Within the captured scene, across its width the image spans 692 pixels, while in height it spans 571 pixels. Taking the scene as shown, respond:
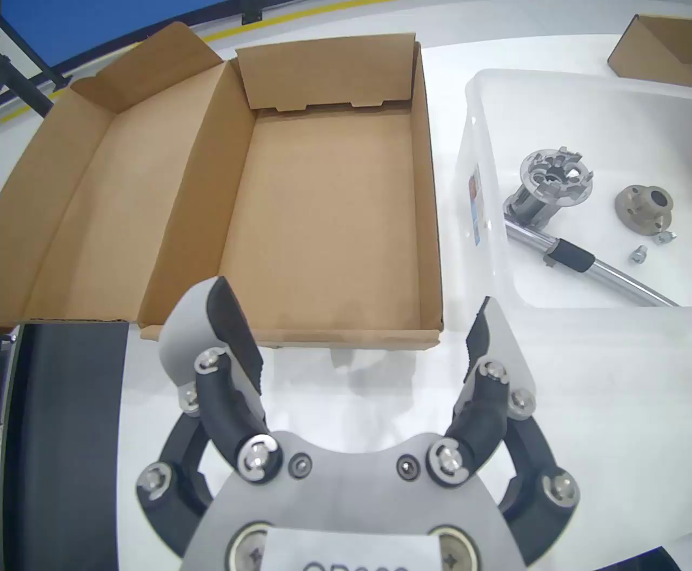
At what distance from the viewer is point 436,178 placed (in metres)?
0.275

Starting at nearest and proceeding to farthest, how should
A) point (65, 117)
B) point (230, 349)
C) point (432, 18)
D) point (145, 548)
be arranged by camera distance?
1. point (230, 349)
2. point (145, 548)
3. point (65, 117)
4. point (432, 18)

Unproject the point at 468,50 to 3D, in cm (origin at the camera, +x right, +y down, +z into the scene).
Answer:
(18.2, -33.6, 34.2)

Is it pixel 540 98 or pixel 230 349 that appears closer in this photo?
pixel 230 349

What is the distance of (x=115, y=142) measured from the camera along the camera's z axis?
11.96 inches

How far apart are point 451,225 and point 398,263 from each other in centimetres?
6.6

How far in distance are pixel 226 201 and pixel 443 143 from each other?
254 mm

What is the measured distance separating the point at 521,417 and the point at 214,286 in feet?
0.380

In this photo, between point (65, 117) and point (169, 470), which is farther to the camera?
point (65, 117)

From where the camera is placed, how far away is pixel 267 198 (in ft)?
0.982

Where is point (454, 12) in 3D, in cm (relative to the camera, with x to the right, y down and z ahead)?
(65.3, -156.0, 133.6)

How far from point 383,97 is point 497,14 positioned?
180.8 cm

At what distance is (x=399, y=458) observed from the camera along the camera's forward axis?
0.204ft

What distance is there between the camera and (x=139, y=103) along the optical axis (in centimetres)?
32.1

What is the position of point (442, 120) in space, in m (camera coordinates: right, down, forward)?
(0.124, -0.203, 0.305)

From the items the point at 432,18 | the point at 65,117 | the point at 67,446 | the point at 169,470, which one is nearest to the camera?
the point at 169,470

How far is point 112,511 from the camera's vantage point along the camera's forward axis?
213mm

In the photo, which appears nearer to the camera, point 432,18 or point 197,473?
point 197,473

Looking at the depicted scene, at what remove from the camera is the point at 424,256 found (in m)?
0.225

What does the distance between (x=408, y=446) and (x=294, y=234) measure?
24.5 cm

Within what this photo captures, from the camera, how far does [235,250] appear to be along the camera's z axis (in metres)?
0.281

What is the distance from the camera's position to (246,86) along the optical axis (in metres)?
0.302

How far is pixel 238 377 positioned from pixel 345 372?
153mm
